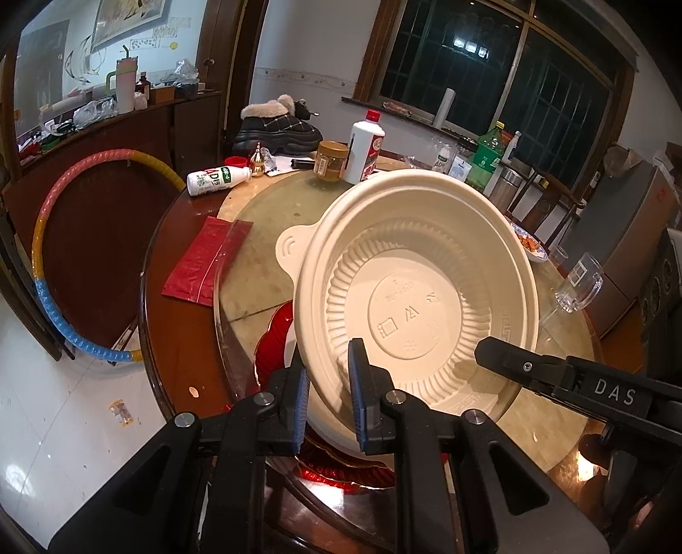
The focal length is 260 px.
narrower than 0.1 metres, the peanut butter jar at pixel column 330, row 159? Yes
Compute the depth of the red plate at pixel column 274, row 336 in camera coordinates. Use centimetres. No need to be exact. About 21 centimetres
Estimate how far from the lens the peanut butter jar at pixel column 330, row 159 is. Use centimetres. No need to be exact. About 54 centimetres
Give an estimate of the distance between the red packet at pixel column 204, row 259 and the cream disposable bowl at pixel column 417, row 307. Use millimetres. About 298 millimetres
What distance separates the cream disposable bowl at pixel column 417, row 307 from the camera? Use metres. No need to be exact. About 0.16 metres
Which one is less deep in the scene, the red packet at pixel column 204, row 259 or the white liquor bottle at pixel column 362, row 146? The red packet
